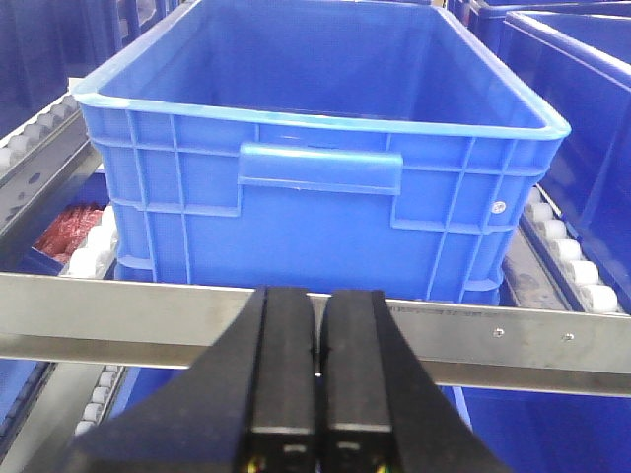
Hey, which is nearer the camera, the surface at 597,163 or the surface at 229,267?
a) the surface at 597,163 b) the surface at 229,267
b)

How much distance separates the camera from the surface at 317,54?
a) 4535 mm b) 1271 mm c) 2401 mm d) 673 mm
d)

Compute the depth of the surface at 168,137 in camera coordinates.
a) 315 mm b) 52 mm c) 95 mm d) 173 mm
a)

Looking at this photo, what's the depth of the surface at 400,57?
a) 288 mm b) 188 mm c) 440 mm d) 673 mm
d)

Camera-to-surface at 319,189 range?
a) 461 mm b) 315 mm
b)

